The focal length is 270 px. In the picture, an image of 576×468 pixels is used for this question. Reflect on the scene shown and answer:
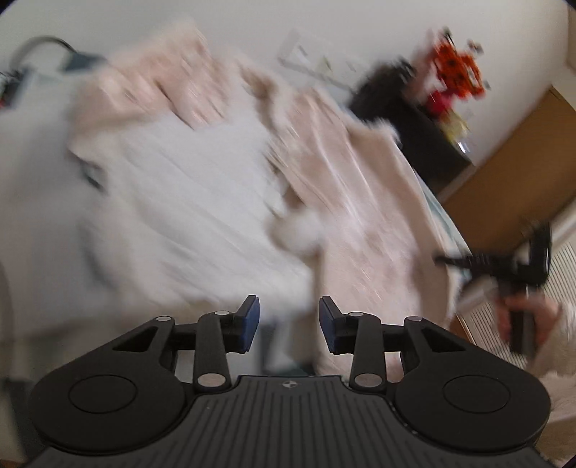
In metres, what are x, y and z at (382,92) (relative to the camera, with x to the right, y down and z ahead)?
(0.283, -0.442, 0.697)

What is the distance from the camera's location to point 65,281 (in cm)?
15.5

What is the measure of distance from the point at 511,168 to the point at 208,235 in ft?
7.558

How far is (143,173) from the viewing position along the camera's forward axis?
0.819 feet

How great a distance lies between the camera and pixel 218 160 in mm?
322

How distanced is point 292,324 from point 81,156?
0.285 meters

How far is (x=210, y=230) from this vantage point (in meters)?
0.253

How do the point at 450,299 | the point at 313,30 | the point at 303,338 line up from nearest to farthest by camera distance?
1. the point at 303,338
2. the point at 450,299
3. the point at 313,30

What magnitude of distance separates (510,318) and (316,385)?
33.0 cm

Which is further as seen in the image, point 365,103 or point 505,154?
point 505,154

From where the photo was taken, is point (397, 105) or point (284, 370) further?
point (397, 105)

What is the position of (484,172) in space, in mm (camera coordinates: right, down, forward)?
(1580, -523, 1700)

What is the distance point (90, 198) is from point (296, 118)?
396 mm

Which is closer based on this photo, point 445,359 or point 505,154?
point 445,359

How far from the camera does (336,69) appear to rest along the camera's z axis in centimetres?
63.8

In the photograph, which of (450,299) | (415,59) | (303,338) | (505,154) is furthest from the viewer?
(505,154)

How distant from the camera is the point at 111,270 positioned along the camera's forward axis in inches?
7.13

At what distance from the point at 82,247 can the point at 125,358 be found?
177 millimetres

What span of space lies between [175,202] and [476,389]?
273mm

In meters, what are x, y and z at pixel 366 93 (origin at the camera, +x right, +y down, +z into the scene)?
(0.244, -0.456, 0.737)

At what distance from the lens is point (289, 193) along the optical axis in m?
0.345

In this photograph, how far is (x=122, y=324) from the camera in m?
0.162

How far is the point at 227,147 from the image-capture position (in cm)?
34.7
